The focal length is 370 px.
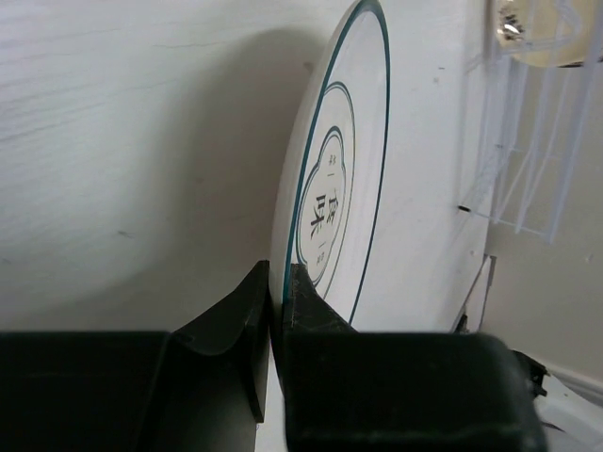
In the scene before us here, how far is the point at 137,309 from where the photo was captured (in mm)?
138

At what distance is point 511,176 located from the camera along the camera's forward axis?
2.504ft

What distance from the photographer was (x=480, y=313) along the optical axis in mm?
958

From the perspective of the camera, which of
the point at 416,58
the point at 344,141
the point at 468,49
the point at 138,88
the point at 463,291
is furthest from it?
the point at 463,291

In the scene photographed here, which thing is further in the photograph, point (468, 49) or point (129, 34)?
point (468, 49)

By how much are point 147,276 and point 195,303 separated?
29 millimetres

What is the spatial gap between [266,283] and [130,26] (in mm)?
92

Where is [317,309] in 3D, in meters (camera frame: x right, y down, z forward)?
(0.006, 0.020, 0.094)

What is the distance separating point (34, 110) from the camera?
99 millimetres

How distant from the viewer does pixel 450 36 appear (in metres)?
0.350

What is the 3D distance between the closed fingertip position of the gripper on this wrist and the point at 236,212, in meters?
0.037

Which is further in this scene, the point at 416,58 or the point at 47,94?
the point at 416,58

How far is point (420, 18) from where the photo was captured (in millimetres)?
287

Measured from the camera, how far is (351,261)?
0.255 m

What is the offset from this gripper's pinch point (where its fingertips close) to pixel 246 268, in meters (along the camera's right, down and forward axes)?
(-0.018, 0.002, 0.032)

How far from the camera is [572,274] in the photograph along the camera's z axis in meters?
0.791

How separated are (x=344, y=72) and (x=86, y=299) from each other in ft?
0.482

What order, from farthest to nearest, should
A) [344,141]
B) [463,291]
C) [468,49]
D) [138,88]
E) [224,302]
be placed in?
[463,291]
[468,49]
[344,141]
[138,88]
[224,302]

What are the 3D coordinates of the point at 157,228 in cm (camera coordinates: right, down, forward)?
(-5.1, 0.0, 13.8)

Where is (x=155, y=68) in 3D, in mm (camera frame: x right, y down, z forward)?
(-47, -54, 124)

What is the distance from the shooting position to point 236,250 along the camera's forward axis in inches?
6.79

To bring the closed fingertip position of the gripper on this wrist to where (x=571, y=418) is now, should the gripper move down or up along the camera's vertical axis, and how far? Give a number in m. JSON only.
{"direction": "down", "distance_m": 0.291}

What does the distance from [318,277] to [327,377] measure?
0.551ft

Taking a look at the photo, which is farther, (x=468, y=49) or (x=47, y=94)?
(x=468, y=49)

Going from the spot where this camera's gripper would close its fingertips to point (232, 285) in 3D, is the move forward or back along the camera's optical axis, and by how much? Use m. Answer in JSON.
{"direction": "forward", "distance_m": 0.028}

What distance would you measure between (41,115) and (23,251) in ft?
0.127

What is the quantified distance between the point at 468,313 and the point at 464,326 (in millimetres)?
47
